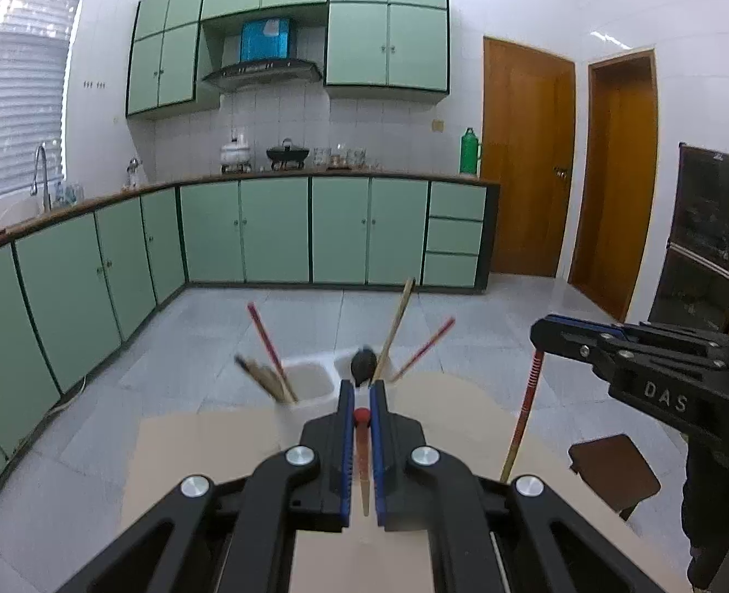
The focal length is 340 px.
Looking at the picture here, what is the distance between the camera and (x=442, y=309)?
2.040 meters

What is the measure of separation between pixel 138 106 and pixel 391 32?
185.5cm

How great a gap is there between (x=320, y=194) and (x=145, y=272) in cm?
116.3

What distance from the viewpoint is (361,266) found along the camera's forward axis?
7.214 feet

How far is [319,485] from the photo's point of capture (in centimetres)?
7.3

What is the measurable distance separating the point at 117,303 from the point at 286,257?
1.125 metres

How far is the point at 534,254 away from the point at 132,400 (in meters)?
3.068

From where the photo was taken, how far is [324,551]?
0.275 m

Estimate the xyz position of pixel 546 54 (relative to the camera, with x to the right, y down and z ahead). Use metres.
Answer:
(1.542, -2.076, 1.999)

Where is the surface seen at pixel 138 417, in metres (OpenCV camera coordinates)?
(-0.874, 0.460, 1.029)

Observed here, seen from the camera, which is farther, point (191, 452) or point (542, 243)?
point (542, 243)

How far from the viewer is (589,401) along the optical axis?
120.9 centimetres

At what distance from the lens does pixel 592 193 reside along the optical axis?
2.317 meters

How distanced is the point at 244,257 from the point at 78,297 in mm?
1205

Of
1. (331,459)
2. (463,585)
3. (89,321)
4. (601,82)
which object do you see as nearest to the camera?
(463,585)

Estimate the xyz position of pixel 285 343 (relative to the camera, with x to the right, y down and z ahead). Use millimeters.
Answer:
(-388, 228, 1622)

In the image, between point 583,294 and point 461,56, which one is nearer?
point 461,56

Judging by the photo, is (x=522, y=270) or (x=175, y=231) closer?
(x=175, y=231)

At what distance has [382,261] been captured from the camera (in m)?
2.181

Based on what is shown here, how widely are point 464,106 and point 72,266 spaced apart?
2719 mm

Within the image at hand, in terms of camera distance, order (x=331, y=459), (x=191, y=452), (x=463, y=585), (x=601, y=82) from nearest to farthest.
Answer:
(x=463, y=585) < (x=331, y=459) < (x=191, y=452) < (x=601, y=82)

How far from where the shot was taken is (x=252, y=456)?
15.33 inches

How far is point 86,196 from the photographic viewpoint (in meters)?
1.573
